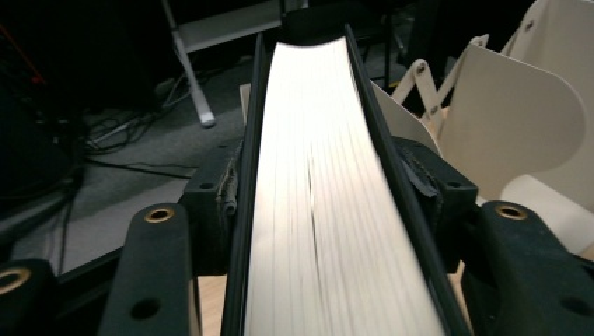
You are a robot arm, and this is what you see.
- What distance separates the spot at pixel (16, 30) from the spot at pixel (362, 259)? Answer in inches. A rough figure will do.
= 73
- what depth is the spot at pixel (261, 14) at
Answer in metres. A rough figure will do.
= 1.68
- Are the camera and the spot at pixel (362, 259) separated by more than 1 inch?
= yes
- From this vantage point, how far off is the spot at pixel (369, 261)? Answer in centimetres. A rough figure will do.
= 7
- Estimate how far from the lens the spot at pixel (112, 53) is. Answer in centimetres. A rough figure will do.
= 131
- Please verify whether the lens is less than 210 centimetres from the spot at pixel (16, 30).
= yes
